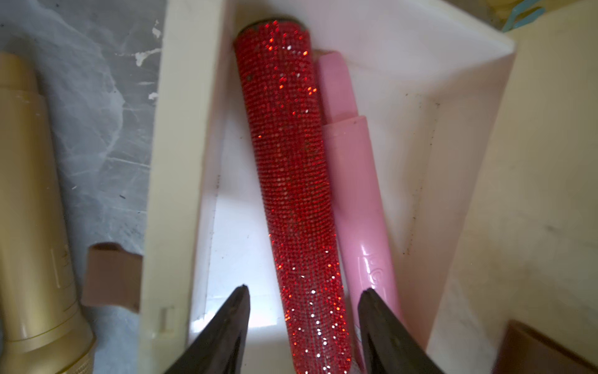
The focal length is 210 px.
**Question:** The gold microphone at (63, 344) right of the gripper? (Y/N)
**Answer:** N

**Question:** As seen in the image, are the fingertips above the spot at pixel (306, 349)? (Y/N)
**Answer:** Y

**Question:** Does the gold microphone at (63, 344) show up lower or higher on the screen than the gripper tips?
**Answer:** lower

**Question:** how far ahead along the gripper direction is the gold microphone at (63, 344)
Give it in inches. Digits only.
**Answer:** 1.0

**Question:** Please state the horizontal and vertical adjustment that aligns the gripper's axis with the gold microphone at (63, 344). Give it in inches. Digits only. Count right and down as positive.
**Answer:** -6.9, 3.3

